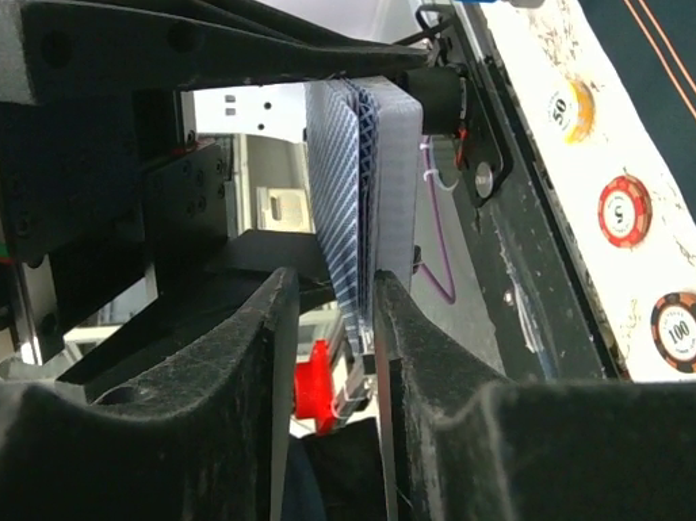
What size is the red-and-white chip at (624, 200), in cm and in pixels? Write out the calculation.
Real span ≈ 4.1 cm
Opposite edges: (624, 175), (624, 246)
Apparent span = 246 - 175 = 71 px
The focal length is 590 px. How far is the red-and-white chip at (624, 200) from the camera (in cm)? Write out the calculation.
Distance = focal length × real span / apparent span = 590 × 4.1 / 71 = 34.1 cm
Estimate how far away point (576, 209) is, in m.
0.389
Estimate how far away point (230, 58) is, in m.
0.158
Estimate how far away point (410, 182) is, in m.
0.146
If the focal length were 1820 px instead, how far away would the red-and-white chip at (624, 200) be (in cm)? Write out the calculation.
Distance = focal length × real span / apparent span = 1820 × 4.1 / 71 = 105.1 cm
